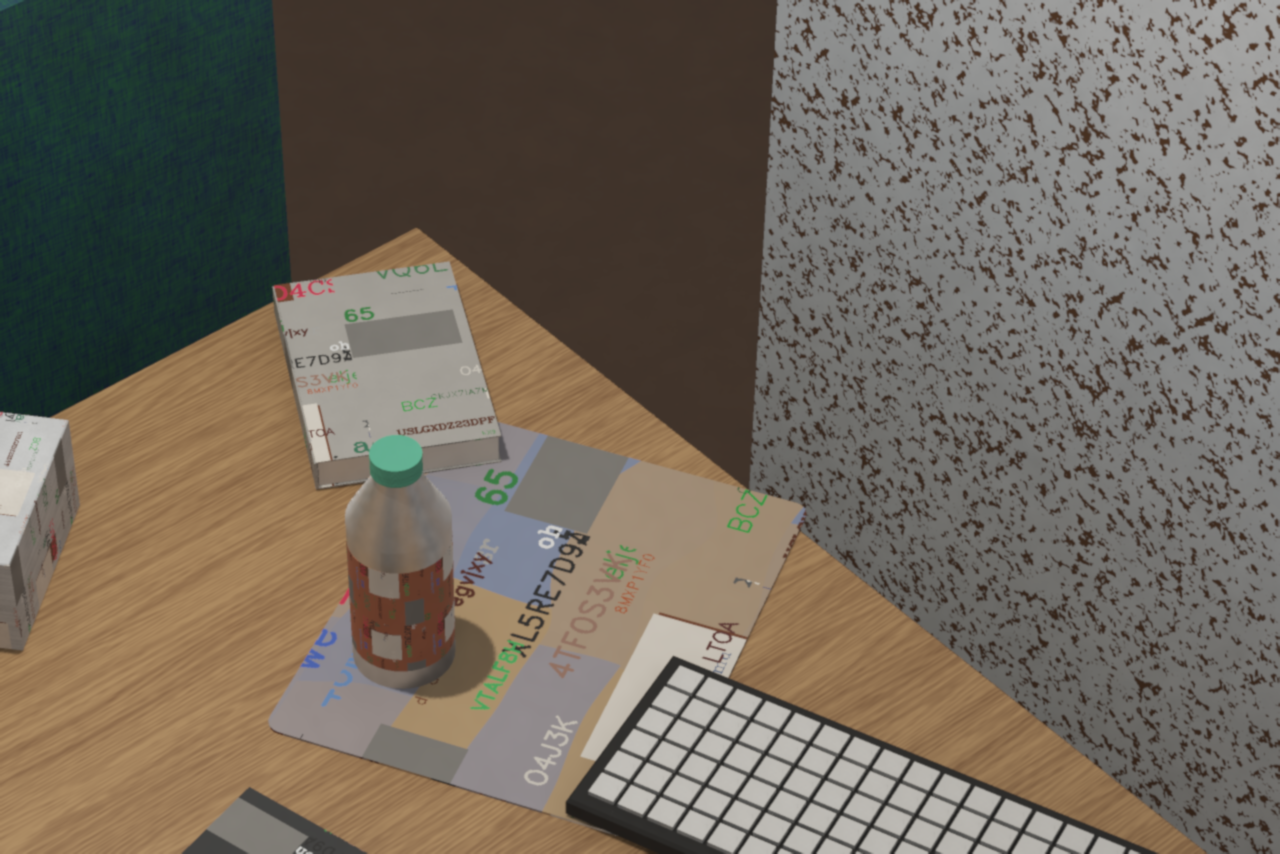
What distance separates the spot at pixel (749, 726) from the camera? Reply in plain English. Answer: Looks like 6.3ft.
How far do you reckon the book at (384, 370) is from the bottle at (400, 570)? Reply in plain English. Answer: Around 0.9ft, point to point.
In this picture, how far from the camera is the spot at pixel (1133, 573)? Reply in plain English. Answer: 7.9ft.
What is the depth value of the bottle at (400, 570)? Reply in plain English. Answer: Around 6.2ft.
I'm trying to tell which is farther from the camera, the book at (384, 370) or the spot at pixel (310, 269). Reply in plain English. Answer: The spot at pixel (310, 269) is deeper.
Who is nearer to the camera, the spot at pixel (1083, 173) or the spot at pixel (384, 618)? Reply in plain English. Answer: Closer: the spot at pixel (384, 618)
